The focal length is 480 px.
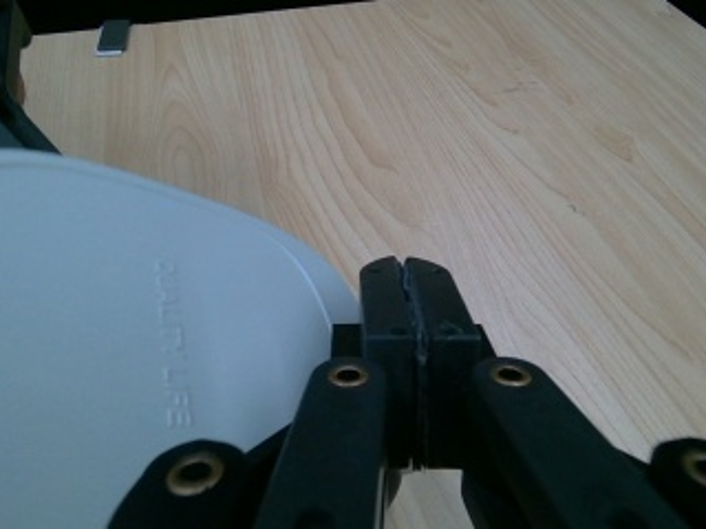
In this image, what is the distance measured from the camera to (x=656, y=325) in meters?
0.244

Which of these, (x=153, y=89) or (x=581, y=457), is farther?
(x=153, y=89)

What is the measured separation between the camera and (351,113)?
1.106 ft

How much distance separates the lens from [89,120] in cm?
32.4

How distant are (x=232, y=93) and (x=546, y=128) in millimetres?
225

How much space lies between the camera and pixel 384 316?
0.088 metres

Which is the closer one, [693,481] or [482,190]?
[693,481]

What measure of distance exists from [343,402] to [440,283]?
0.150 feet

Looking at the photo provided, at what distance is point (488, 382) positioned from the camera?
69 millimetres

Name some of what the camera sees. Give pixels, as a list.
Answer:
- lid [60,364]

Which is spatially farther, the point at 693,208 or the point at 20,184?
the point at 693,208

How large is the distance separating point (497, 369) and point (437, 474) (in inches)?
5.75

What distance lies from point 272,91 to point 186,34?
0.348 ft

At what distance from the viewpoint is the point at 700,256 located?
0.272 m

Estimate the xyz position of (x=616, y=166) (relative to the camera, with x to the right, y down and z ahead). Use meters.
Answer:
(0.176, -0.066, 0.316)

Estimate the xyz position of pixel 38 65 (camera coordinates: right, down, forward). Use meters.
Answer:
(-0.233, -0.148, 0.357)

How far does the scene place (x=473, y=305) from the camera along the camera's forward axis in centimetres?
24.8

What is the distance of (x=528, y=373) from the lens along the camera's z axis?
7.1 centimetres
